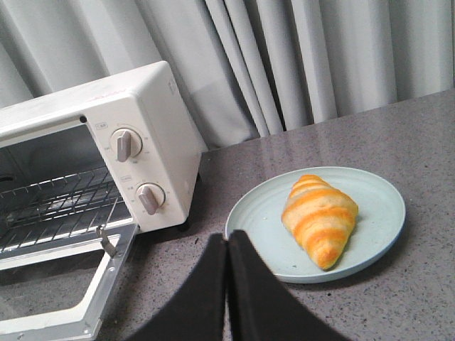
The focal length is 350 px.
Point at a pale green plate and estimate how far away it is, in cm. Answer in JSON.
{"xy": [257, 213], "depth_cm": 45.2}
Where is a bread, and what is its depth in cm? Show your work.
Pixel: (320, 213)
Edge pixels: (286, 200), (347, 240)
Size in pixels = √((347 − 286)² + (240 − 200)²) = 73 px
Real size ≈ 7.8 cm
Depth = focal length × real size ÷ size in pixels = 350 × 7.8 ÷ 73 = 37.4 cm
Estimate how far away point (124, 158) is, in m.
0.391
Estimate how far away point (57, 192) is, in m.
0.637
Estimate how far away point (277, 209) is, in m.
0.454
